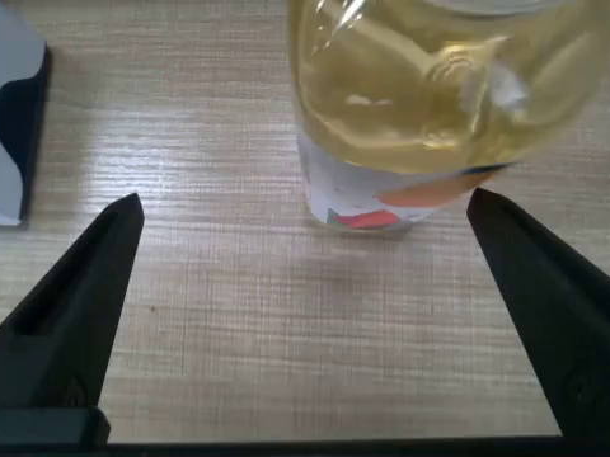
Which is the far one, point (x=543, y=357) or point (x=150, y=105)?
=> point (x=150, y=105)
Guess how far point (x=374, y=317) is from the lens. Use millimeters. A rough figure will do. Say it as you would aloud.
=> two hundred thirty-one millimetres
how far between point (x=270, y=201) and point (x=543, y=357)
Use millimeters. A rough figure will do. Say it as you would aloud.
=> one hundred sixty-nine millimetres
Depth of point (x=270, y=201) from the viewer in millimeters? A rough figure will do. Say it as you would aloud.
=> two hundred forty millimetres
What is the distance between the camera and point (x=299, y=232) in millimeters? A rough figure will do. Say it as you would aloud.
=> two hundred thirty-eight millimetres
